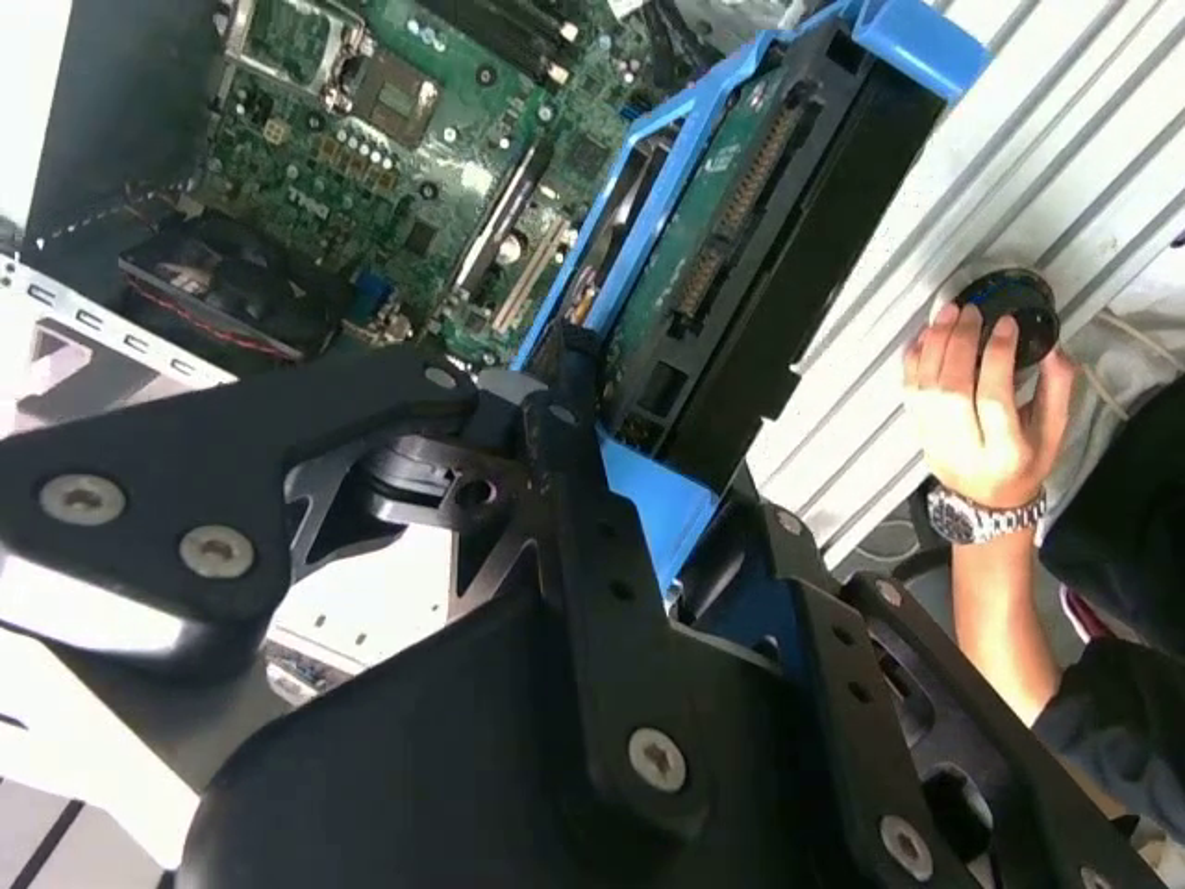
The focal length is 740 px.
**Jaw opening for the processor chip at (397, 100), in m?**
A gripper closing on the processor chip at (397, 100) needs an opening of about 0.042 meters.

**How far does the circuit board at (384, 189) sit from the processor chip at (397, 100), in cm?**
The Euclidean distance from the processor chip at (397, 100) to the circuit board at (384, 189) measures 5.2 centimeters.

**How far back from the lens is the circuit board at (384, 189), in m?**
The camera sees the circuit board at (384, 189) at a depth of 0.444 meters.

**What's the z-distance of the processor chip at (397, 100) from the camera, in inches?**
In camera coordinates, the processor chip at (397, 100) has a depth of 16.4 inches.

